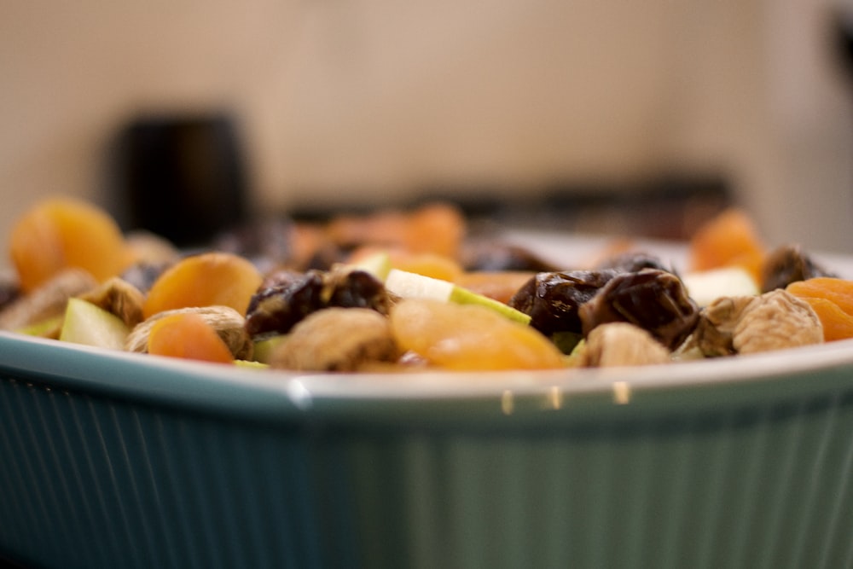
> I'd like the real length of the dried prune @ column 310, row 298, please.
About 0.036 m.
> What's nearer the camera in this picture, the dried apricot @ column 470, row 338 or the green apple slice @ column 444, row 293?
The dried apricot.
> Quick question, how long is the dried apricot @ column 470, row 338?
About 0.042 m.
